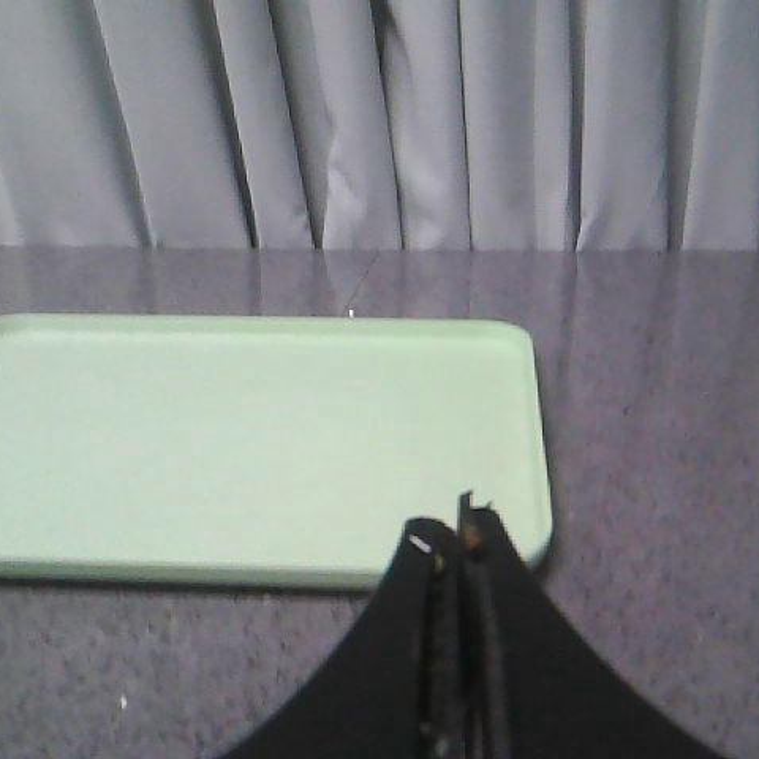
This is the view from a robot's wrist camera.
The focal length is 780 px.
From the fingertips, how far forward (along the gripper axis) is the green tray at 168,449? 24.8 cm
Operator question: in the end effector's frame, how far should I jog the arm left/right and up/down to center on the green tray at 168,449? 13.9 cm left, then 10.6 cm down
